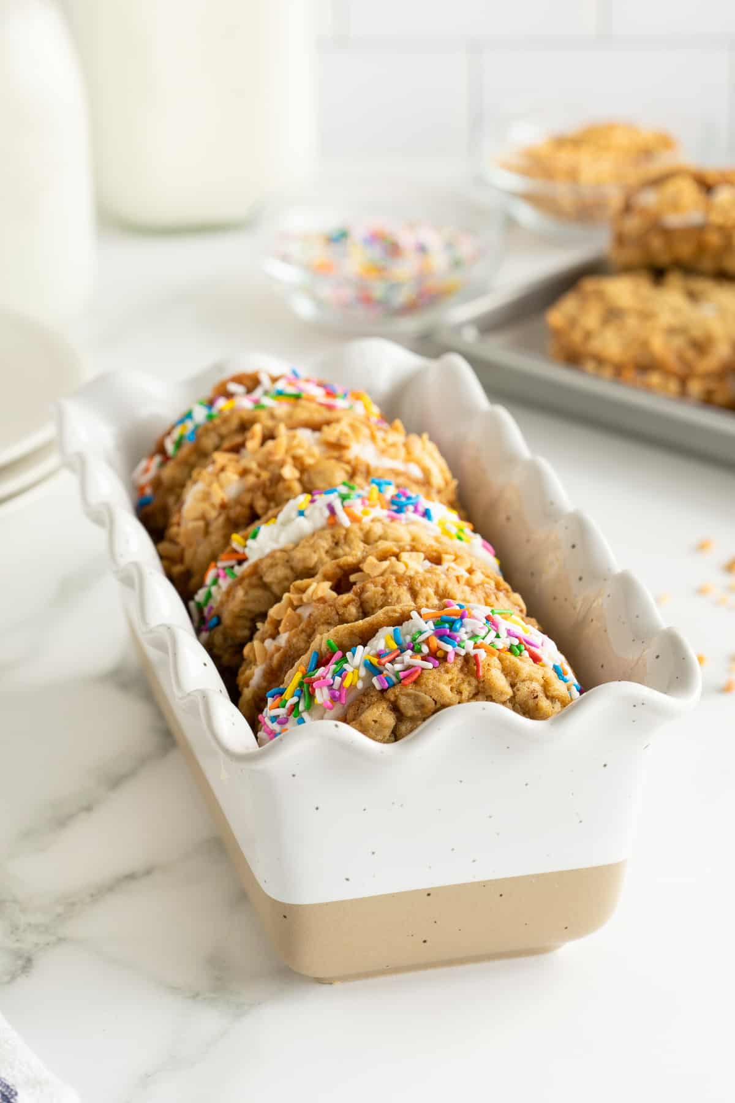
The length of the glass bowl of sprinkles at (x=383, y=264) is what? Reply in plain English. In the real world, the longest dimension of the glass bowl of sprinkles at (x=383, y=264) is about 12.5 cm.
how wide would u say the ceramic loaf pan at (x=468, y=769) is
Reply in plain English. The physical width of the ceramic loaf pan at (x=468, y=769) comes out to 13.2 cm.
